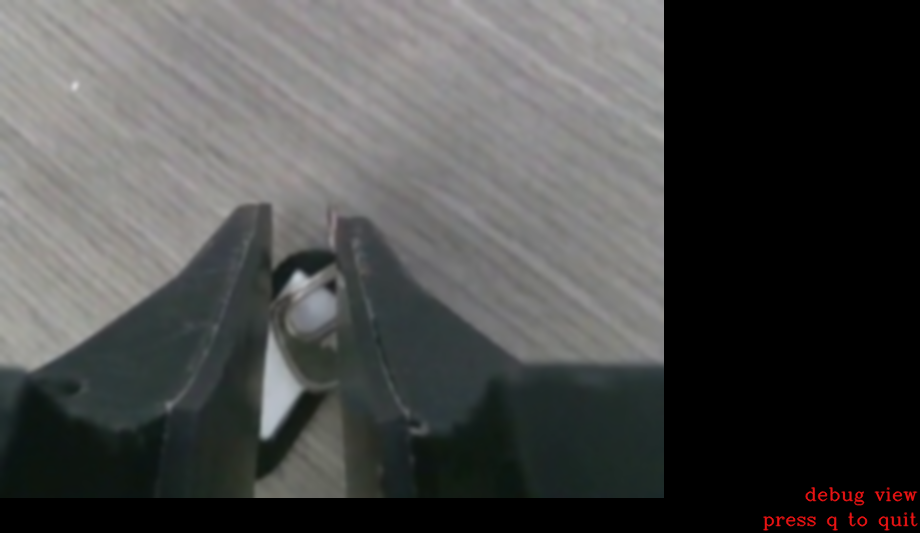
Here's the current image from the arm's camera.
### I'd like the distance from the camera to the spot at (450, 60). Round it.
18cm

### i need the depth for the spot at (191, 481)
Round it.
7cm

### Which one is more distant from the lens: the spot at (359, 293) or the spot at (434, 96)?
The spot at (434, 96)

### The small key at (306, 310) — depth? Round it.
17cm

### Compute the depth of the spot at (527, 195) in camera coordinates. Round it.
17cm

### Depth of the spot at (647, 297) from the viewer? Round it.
17cm

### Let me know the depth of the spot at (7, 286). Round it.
17cm

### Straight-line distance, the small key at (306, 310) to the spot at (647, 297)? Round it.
7cm

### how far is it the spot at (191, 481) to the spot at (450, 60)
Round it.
13cm

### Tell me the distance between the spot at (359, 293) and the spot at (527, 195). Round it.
8cm

